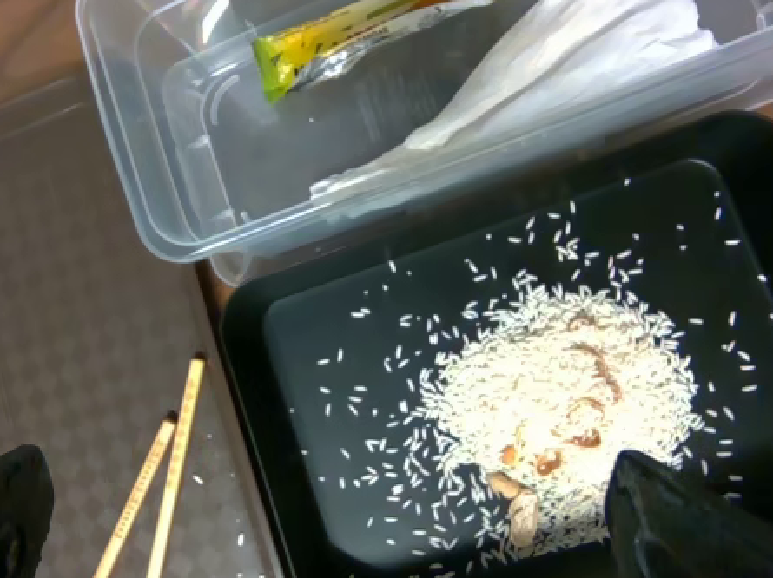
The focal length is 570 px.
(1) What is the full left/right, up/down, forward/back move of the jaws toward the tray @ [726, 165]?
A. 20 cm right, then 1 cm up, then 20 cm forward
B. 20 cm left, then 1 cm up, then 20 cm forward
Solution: A.
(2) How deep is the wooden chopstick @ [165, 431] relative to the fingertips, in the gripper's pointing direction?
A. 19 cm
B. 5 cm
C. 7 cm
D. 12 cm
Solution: A.
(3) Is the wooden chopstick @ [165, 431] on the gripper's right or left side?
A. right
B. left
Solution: B.
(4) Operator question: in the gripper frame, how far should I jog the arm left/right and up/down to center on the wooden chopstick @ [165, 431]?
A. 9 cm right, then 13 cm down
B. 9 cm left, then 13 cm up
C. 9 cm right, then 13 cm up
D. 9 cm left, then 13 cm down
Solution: D.
